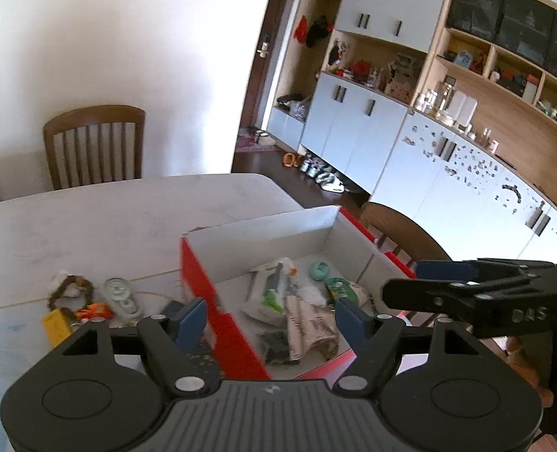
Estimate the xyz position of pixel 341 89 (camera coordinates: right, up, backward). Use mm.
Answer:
(565, 1224, -2219)

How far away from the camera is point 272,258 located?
0.46 meters

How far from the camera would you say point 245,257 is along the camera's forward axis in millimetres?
415

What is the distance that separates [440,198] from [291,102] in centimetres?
191.1

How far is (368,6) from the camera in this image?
5.579ft

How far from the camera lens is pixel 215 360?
1.030ft

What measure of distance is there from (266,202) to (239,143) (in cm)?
241.2

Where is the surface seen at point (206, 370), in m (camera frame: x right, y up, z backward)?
(-0.087, -0.177, -0.299)

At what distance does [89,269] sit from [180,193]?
0.897ft

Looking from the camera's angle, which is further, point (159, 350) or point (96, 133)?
point (96, 133)

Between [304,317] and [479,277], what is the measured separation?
22.7 centimetres

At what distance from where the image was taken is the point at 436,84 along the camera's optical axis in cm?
169.9

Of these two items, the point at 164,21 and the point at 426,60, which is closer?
the point at 164,21

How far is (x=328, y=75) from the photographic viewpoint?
228.6 centimetres

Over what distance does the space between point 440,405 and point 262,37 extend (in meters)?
3.33

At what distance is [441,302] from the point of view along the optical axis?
129 millimetres

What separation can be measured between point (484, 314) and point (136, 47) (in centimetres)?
128.1

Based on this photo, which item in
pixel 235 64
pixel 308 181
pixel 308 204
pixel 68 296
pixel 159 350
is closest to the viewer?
pixel 159 350

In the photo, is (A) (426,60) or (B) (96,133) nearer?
(B) (96,133)

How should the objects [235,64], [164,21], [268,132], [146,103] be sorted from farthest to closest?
1. [268,132]
2. [235,64]
3. [146,103]
4. [164,21]

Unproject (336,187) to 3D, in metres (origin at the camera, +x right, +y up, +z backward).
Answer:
(0.523, 0.346, -2.457)

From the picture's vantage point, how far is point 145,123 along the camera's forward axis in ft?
3.62

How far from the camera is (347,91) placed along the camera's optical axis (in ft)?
7.13
